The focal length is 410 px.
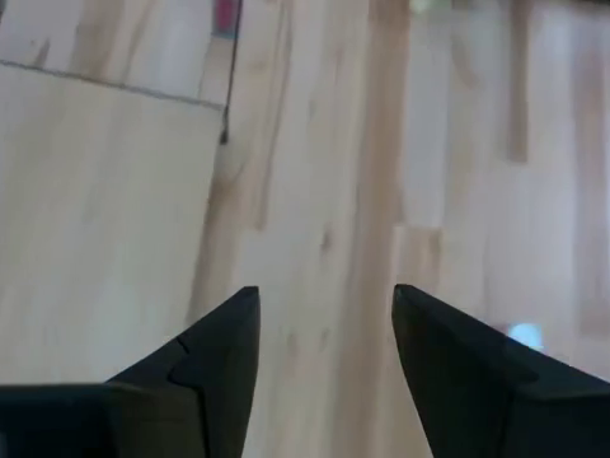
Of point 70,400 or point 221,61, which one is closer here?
point 70,400

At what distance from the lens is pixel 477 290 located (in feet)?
1.195

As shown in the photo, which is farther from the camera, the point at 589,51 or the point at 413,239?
the point at 589,51

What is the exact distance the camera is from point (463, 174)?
1.268 feet

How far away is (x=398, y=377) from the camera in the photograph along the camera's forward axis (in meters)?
0.333

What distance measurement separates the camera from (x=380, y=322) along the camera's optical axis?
0.340 metres

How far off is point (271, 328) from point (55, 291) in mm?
152

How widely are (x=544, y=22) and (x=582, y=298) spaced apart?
0.957 ft

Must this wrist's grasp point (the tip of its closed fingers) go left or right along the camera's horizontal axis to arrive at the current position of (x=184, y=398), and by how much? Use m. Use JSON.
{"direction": "left", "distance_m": 0.021}

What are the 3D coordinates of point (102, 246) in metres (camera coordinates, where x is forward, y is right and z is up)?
(0.263, -0.133, -0.011)

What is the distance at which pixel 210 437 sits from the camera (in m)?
0.062

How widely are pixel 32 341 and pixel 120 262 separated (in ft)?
0.226

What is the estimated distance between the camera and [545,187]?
0.403 m

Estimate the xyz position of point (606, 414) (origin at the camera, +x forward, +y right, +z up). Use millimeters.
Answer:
(44, 32, -20)

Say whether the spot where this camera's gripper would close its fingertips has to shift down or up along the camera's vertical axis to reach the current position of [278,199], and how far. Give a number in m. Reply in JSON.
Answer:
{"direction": "up", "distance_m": 0.045}

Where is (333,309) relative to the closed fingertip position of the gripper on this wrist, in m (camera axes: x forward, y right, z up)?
(0.224, 0.017, -0.045)

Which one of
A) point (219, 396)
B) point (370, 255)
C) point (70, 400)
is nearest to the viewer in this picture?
point (70, 400)

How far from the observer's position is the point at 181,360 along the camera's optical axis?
0.065m

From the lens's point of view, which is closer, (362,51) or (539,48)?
(362,51)

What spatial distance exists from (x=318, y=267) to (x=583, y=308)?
0.827 ft

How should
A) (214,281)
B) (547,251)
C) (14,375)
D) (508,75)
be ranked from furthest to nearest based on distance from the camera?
(508,75)
(547,251)
(214,281)
(14,375)

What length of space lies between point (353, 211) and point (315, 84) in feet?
0.398

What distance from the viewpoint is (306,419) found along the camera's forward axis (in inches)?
12.24

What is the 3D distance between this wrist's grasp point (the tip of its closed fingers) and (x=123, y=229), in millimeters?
203

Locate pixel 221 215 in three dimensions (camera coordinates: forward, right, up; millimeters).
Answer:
(329, -67, 11)

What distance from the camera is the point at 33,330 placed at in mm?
244
